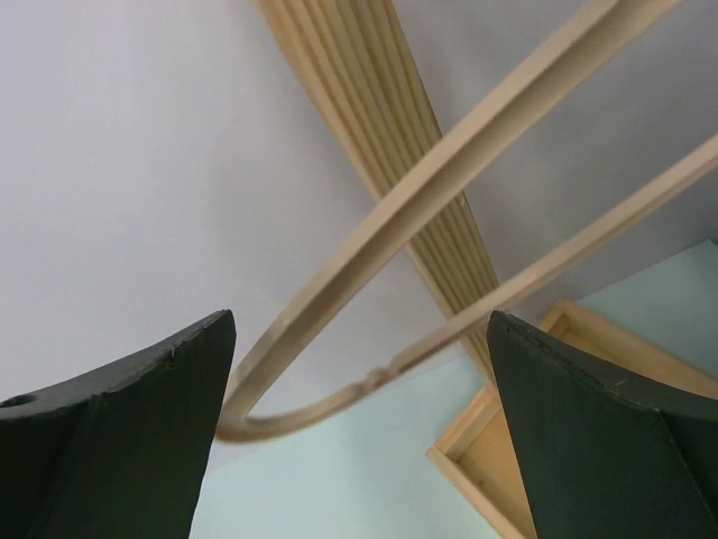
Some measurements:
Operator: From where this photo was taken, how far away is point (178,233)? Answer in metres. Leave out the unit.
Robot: 0.331
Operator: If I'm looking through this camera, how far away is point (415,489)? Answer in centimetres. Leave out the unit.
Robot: 51.3
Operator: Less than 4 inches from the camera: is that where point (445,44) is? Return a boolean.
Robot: false
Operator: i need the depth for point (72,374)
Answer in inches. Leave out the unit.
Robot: 16.7
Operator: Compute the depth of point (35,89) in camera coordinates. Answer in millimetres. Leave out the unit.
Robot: 239
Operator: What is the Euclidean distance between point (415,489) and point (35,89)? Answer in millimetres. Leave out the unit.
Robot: 510
